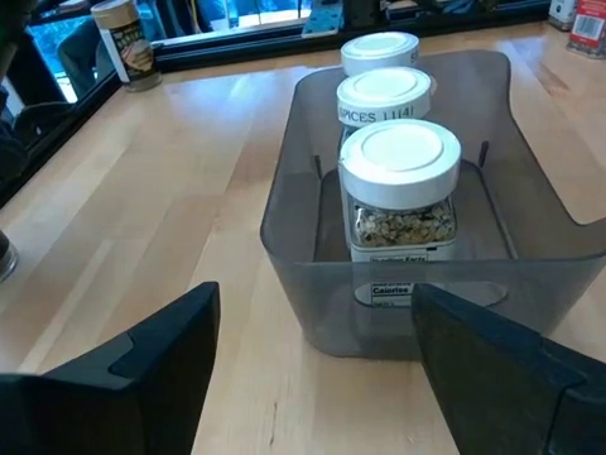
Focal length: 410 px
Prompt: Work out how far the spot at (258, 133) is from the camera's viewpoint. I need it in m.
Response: 0.421

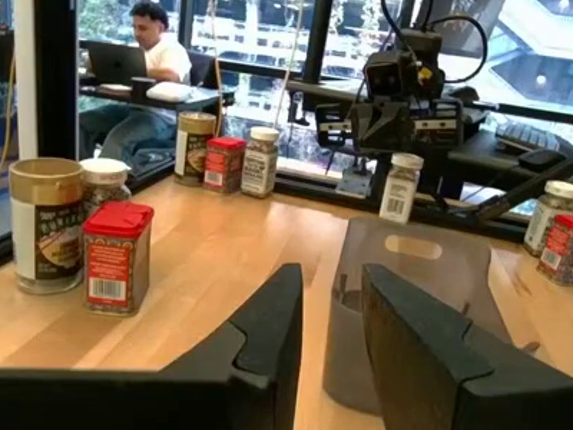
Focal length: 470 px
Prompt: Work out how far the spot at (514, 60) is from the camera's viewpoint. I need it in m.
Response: 2.988

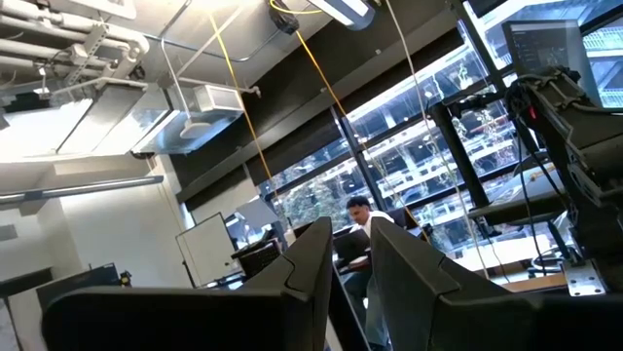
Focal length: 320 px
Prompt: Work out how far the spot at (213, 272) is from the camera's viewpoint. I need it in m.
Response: 3.536

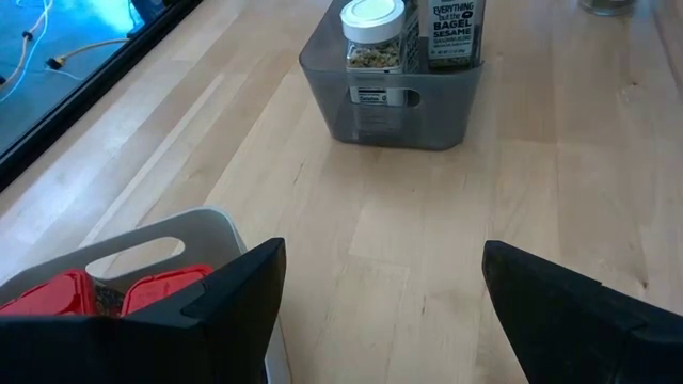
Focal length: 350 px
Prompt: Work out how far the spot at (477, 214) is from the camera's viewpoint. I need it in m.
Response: 0.254

